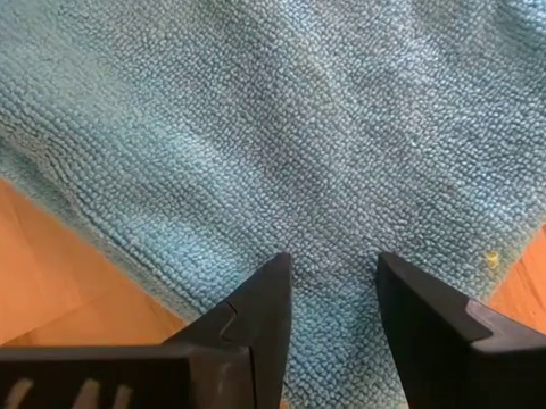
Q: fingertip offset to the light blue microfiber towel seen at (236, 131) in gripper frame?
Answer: 0.032 metres left, 0.036 metres up and 0.025 metres forward
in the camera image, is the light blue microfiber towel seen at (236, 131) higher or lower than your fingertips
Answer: higher
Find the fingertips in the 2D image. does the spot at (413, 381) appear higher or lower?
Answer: lower
